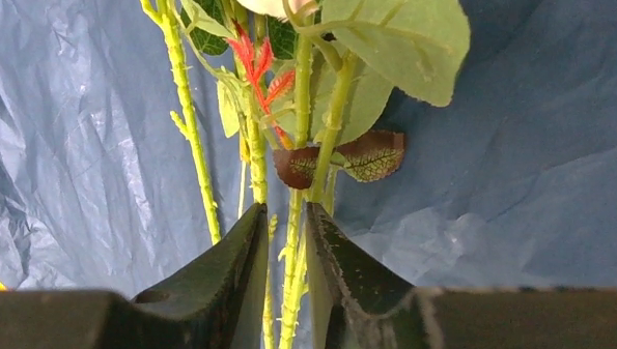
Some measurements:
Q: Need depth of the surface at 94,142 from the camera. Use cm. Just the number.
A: 28.0
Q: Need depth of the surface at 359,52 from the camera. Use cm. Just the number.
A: 10.7
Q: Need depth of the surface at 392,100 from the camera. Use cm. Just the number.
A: 14.3
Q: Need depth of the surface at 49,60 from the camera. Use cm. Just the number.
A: 26.8
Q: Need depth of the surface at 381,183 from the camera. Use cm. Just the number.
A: 15.5
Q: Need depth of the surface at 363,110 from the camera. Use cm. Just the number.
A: 13.1
